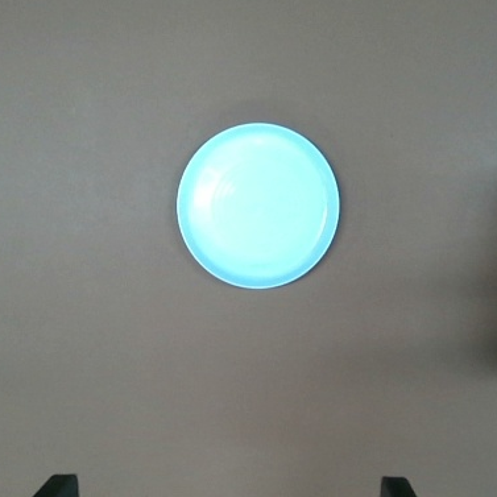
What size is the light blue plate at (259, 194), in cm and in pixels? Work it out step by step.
Actual span ≈ 18.5 cm
Edges: (257, 124), (257, 288)
Span in pixels = 288 − 124 = 164 px
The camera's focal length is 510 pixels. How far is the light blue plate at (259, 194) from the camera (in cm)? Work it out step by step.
Depth = focal length × actual span ÷ span in pixels = 510 × 18.5 ÷ 164 = 57.5 cm
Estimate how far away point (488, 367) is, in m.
0.620
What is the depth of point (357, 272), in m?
0.607
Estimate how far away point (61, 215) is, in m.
0.612
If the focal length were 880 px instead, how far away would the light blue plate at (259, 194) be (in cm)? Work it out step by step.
Depth = focal length × actual span ÷ span in pixels = 880 × 18.5 ÷ 164 = 99.3 cm
